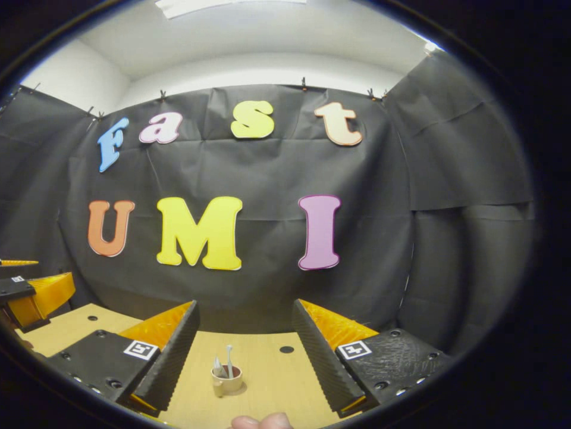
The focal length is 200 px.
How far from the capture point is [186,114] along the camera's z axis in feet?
2.48

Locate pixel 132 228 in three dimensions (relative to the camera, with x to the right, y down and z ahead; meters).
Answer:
(-0.624, 0.062, 0.603)

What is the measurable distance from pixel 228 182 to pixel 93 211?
69.9cm

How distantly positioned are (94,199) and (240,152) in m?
0.77

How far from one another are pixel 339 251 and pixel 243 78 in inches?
47.10

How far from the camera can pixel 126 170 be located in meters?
0.64

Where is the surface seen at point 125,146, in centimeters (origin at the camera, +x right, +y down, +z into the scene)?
(-78.0, -41.3, 65.7)

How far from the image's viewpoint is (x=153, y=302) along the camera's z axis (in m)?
0.56

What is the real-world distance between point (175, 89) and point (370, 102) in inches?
47.79

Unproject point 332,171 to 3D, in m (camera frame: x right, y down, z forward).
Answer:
(0.201, -0.203, 0.772)

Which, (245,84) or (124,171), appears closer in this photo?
(124,171)

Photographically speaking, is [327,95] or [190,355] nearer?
[190,355]

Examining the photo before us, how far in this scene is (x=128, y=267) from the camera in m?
0.56

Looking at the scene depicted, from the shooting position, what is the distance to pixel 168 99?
2.470 feet

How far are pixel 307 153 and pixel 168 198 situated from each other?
61.6 cm

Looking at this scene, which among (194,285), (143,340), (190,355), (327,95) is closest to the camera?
(143,340)

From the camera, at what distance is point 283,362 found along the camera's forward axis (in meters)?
0.47

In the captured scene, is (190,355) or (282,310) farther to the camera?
(282,310)

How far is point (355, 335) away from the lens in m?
0.08

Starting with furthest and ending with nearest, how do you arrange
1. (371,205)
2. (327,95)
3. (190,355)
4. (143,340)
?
(327,95) > (371,205) > (190,355) > (143,340)

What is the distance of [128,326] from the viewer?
44.2 centimetres

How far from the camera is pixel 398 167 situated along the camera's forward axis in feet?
2.68

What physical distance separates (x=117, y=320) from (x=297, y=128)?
50.32 inches
